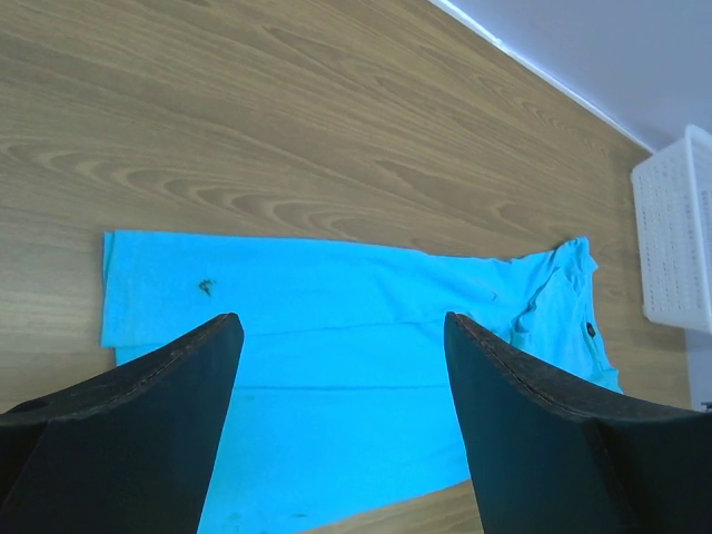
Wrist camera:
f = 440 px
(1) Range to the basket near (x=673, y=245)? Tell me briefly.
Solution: It's about 68.2 cm away.
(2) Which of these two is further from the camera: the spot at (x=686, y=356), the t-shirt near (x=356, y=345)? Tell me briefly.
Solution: The spot at (x=686, y=356).
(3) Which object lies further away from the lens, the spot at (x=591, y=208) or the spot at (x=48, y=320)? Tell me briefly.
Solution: Farther: the spot at (x=591, y=208)
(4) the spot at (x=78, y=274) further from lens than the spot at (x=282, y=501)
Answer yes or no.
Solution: no
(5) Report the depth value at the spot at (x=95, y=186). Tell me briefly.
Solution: Close to 29.6 cm.
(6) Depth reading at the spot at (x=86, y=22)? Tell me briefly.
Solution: The camera is 30.6 cm from the spot at (x=86, y=22).
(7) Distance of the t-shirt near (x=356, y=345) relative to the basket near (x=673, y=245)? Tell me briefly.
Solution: 58.7 cm or so.
